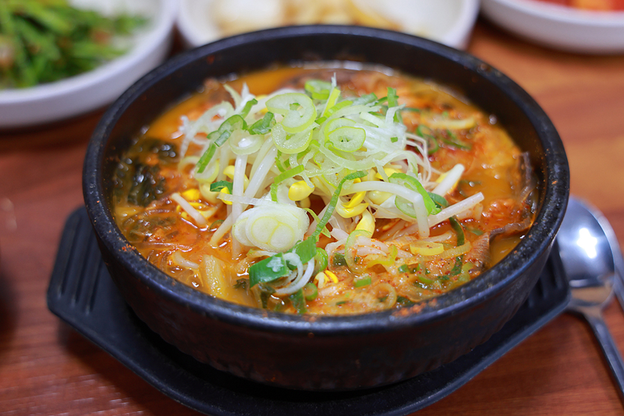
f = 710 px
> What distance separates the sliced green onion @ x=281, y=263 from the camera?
0.259 metres
